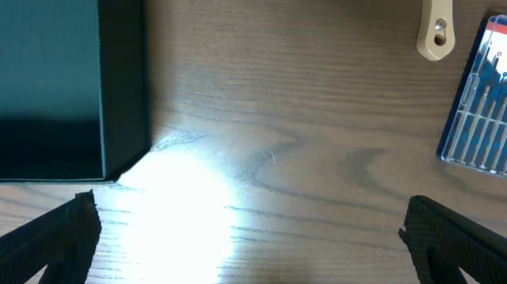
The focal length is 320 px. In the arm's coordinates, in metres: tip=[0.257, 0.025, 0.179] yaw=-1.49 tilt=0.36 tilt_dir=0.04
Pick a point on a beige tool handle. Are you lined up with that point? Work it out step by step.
Beige tool handle: at (438, 15)
Where the gripper would land: (246, 129)
Error right in the picture ≈ 0.155 m
Error up in the picture ≈ 0.096 m
Picture right, in the arm's axes = (cos(yaw), sin(yaw)) = (cos(-1.49), sin(-1.49)) = (0.081, -0.997)
Picture up, in the arm's axes = (-sin(yaw), cos(yaw)) = (0.997, 0.081)
Move = error right × picture right + error up × picture up = 0.155 × (0.081, -0.997) + 0.096 × (0.997, 0.081) = (0.108, -0.147) m
New position = tip + move = (0.257, 0.025) + (0.108, -0.147) = (0.365, -0.122) m
Length of the move = √(0.108² + (-0.147)²) = 0.182 m
Lined up (within 0.02 m)? 0.182 ≥ 0.02, so no
